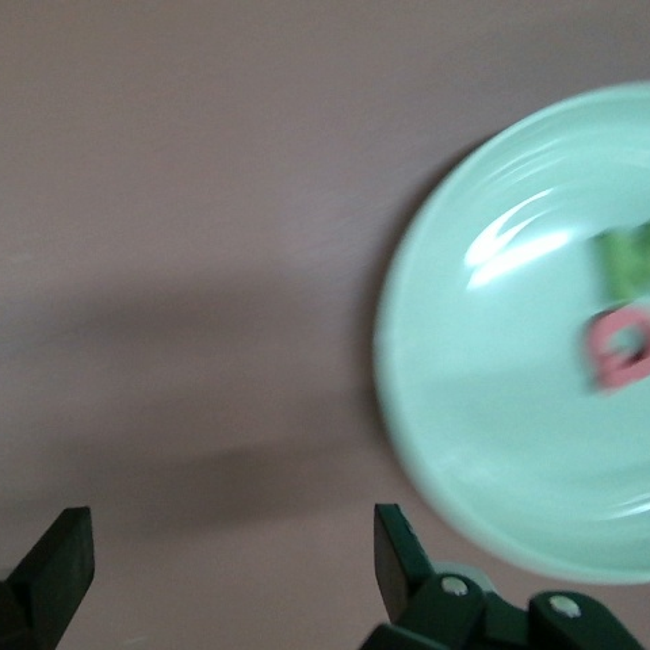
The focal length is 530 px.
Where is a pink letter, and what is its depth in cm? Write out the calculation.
Pixel: (620, 369)
Endpoints: (616, 311), (639, 379)
Size in the image = √((639 - 616)² + (379 - 311)²) = 72 px
Actual size ≈ 3.1 cm
Depth = focal length × actual size / size in the image = 530 × 3.1 / 72 = 22.8 cm
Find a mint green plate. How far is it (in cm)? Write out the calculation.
Pixel: (569, 477)
Endpoints: (536, 114), (536, 569)
Size in the image = 569 - 114 = 455 px
Actual size ≈ 18.7 cm
Depth = focal length × actual size / size in the image = 530 × 18.7 / 455 = 21.8 cm
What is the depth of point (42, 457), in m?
0.245
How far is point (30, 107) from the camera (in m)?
0.231
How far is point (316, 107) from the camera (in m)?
0.227
